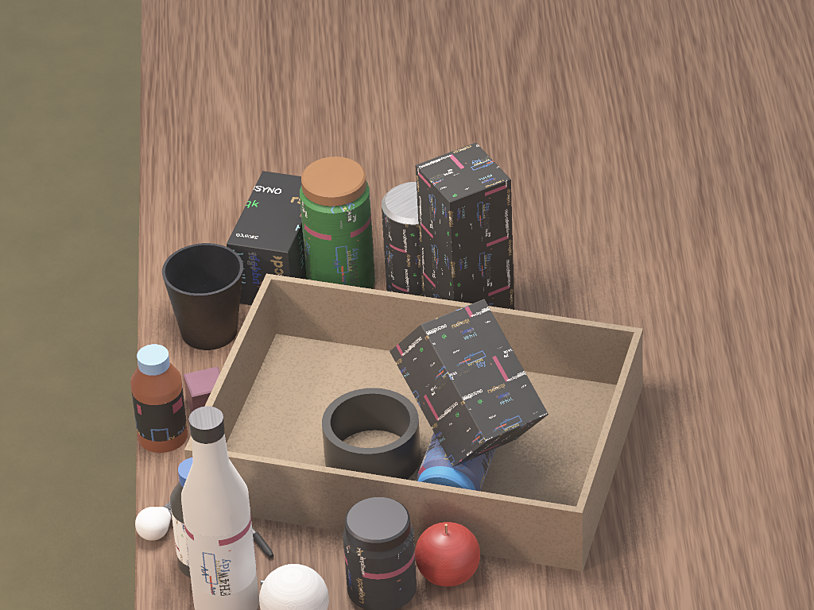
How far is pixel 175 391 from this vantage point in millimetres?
3138

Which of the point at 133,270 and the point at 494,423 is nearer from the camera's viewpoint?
the point at 494,423

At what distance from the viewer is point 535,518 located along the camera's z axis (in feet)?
9.855

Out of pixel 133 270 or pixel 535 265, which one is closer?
pixel 535 265

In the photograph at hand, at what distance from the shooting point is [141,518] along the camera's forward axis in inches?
120.87

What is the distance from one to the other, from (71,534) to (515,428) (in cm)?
130.1

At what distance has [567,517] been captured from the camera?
2.992 metres

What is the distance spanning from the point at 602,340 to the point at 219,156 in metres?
0.551

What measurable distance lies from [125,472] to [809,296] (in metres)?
1.262

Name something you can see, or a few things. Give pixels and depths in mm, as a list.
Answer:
- bottle [158,401]: 3134 mm
- cup [205,293]: 3227 mm

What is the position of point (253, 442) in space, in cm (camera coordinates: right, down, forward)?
(-14.8, 13.2, 317.9)

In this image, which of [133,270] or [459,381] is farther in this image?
[133,270]

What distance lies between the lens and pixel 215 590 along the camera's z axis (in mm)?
2969

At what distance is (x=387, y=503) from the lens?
117.18 inches

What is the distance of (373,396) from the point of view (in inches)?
124.24

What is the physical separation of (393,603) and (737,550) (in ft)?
1.066

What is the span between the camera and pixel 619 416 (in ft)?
10.207

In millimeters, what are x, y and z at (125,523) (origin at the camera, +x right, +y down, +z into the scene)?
(-360, 279, 4213)
